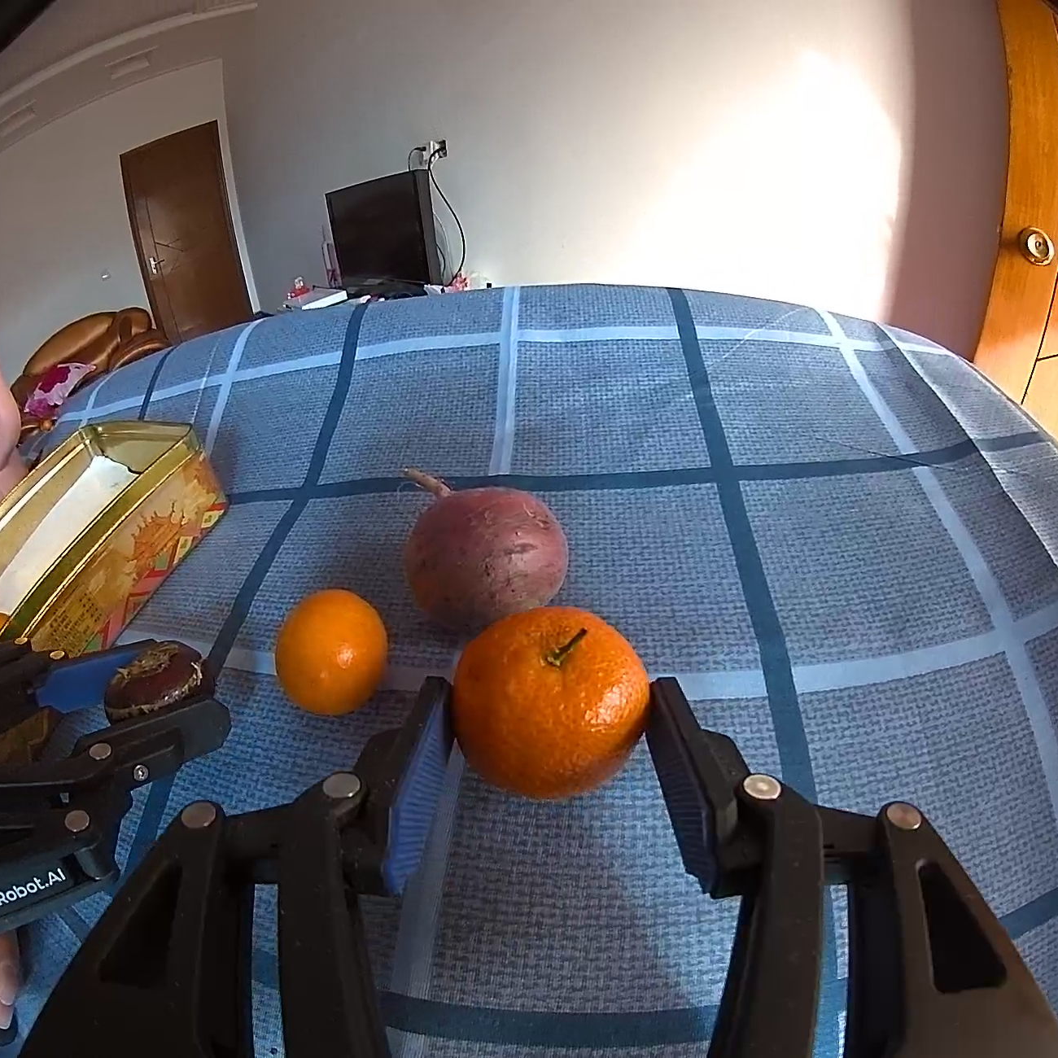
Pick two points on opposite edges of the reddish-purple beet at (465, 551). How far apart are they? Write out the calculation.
Actual size ≈ 5.3 cm
Edges: (404, 551), (568, 553)
Size in the image = sqrt((568 - 404)^2 + (553 - 551)^2) = 164 px
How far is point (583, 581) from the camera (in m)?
0.186
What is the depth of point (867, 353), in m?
0.245
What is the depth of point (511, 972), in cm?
9.1
